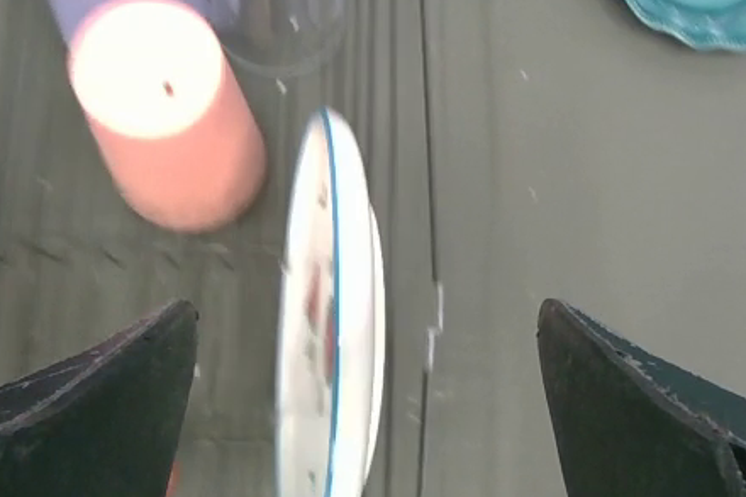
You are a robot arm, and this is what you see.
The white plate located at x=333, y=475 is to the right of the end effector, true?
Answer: No.
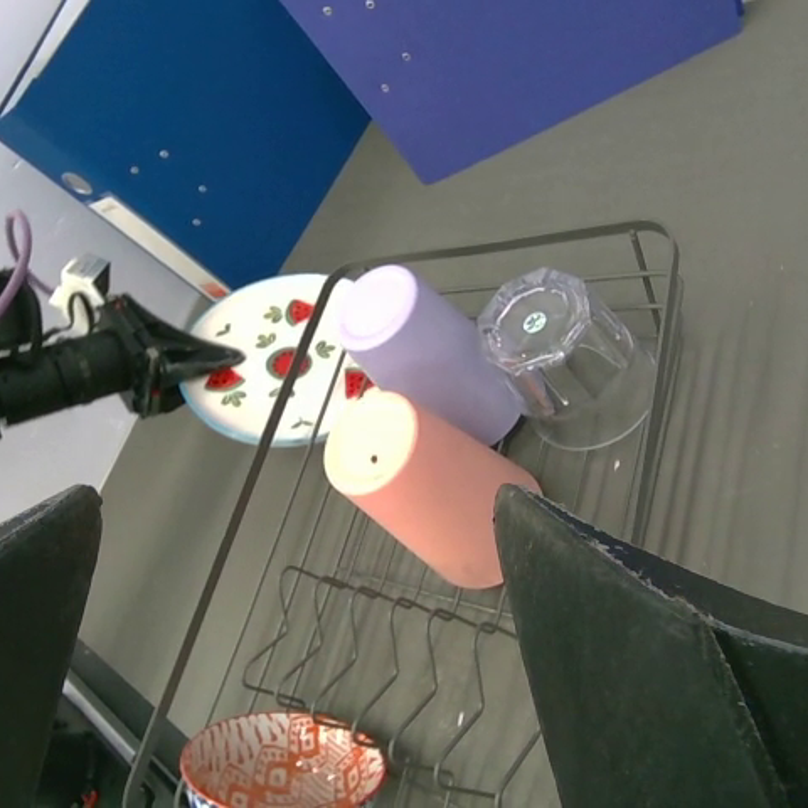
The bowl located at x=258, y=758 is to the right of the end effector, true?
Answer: No.
